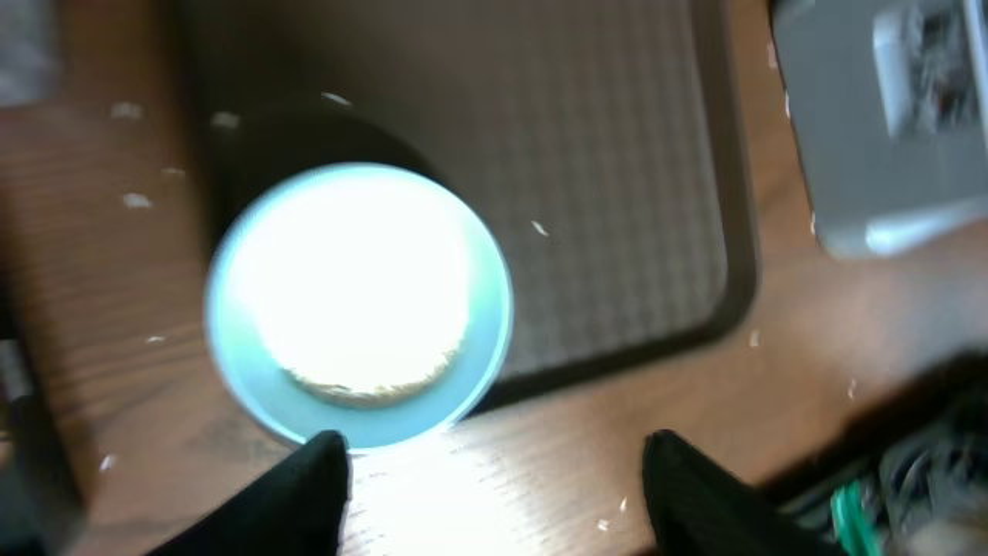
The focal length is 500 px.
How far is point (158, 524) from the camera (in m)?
0.227
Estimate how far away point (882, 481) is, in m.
0.336
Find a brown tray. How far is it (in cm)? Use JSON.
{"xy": [553, 102], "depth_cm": 27.9}
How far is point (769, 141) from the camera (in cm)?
33.1
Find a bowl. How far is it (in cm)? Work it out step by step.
Pixel: (294, 411)
Endpoints: (211, 354), (503, 256)
Size in pixels = √((503 - 211)² + (354 - 256)²) = 308 px
Real size ≈ 12.1 cm
Distance = focal length · real size / size in pixels = 500 · 12.1 / 308 = 19.6 cm
